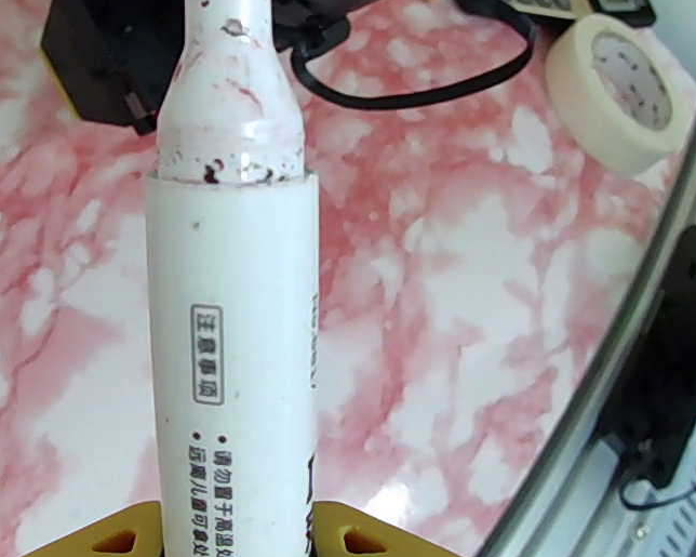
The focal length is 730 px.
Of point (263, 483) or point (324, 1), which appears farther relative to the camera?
point (324, 1)

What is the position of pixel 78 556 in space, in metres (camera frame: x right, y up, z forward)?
(-0.029, -0.033, 0.075)

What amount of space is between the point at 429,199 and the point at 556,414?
13.8 centimetres

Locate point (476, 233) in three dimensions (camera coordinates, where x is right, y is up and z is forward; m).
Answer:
(0.071, 0.024, 0.402)

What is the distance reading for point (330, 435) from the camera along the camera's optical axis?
1.055 ft

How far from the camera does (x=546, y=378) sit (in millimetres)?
389

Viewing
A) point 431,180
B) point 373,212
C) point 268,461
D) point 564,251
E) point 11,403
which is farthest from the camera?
point 564,251

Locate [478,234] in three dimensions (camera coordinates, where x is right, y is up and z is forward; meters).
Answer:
(0.073, 0.023, 0.402)

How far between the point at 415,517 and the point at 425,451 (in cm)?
3.3

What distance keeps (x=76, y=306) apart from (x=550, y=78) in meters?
0.348

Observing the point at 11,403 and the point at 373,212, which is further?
the point at 373,212

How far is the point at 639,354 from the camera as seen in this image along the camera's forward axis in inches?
16.51

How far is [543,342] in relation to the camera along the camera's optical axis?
1.302 feet

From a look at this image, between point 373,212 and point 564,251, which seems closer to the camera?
point 373,212

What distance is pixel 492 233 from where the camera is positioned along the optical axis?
1.339ft

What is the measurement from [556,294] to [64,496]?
28.5 centimetres

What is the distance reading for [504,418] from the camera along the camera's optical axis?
36.8 cm

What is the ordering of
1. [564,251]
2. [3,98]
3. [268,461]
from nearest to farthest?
[268,461]
[3,98]
[564,251]

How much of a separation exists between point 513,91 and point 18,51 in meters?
0.307

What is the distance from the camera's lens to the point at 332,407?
327 millimetres

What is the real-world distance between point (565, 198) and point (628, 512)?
0.651ft

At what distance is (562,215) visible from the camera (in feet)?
1.445

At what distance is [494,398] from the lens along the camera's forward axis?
0.368m
